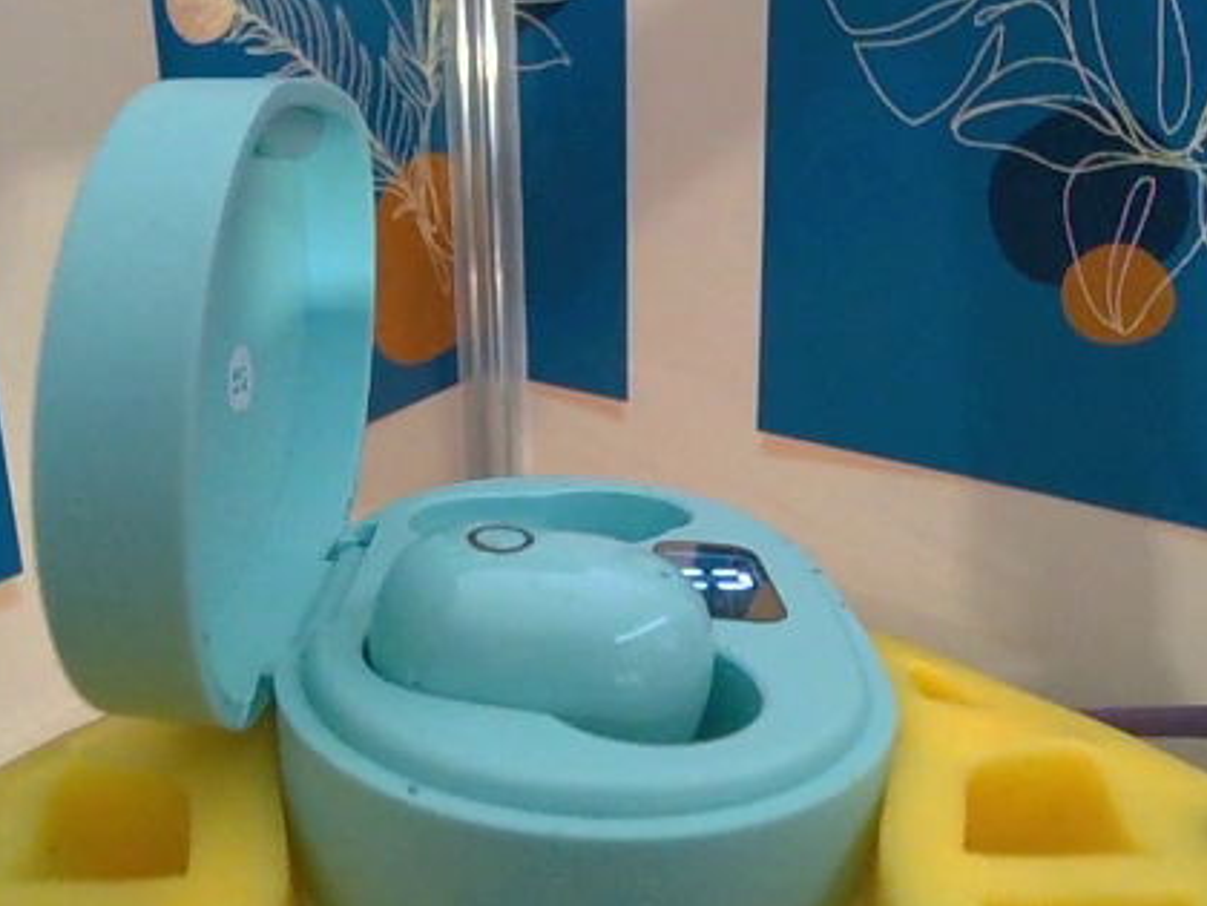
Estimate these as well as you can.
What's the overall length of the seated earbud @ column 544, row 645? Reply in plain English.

Around 2.1 cm long.

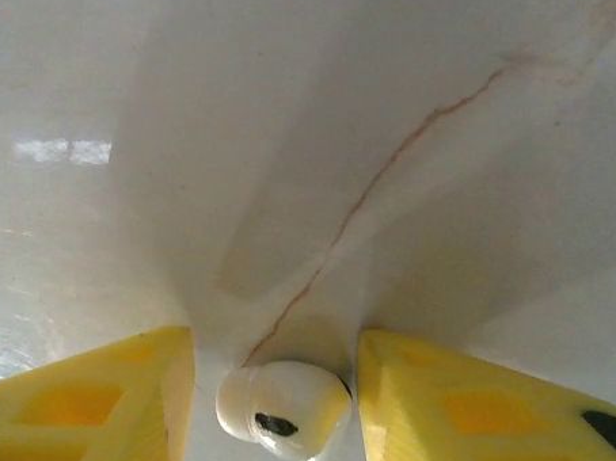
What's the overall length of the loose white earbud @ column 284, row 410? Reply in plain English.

Around 2.3 cm long.

